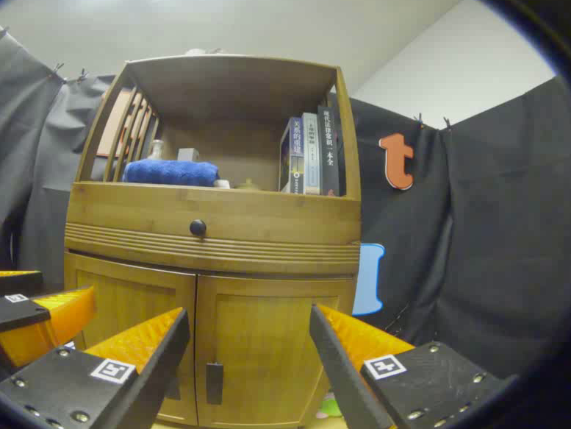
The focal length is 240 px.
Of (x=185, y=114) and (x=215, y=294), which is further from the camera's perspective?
(x=185, y=114)

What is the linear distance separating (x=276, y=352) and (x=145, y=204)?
0.36m

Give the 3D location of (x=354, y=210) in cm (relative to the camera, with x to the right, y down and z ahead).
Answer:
(12.4, -0.9, 40.8)

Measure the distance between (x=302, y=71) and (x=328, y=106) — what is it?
0.452 ft

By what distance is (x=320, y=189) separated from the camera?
53.1 centimetres

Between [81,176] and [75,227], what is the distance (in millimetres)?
125

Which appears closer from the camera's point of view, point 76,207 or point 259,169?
point 76,207

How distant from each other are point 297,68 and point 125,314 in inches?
30.31

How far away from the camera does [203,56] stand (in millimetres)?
479

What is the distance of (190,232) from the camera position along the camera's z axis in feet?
1.08

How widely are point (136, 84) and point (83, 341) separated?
2.554 ft

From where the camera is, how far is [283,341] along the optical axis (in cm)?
34.4

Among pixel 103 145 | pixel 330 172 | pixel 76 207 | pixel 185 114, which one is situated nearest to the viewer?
pixel 76 207

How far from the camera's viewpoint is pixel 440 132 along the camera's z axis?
1.07 meters

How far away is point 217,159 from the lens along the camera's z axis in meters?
0.77

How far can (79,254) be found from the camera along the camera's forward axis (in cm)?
29.0

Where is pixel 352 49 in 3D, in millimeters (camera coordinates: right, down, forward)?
(844, -2036, 1955)

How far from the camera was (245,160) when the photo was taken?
789 mm

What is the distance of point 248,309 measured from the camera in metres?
0.34

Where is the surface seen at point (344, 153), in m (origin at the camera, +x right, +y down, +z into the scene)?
(0.140, -0.159, 0.523)

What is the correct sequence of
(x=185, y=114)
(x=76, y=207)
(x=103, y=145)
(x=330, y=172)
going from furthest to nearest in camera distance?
(x=185, y=114)
(x=103, y=145)
(x=330, y=172)
(x=76, y=207)

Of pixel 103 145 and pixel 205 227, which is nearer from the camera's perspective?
pixel 205 227

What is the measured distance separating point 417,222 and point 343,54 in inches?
91.38
